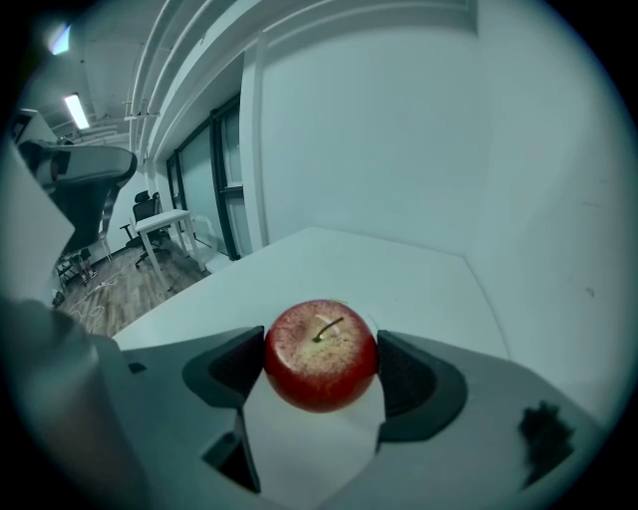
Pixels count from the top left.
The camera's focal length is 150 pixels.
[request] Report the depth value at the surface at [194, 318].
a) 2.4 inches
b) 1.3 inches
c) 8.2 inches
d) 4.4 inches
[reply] c
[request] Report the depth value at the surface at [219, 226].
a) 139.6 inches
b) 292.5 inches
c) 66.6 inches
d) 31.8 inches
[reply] c
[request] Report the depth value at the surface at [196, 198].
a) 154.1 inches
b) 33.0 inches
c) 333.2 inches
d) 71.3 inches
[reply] d
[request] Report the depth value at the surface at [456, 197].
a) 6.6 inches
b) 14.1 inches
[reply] b
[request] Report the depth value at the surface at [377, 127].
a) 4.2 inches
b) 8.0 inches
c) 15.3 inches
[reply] c
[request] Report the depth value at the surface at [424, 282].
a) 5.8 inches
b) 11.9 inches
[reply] b
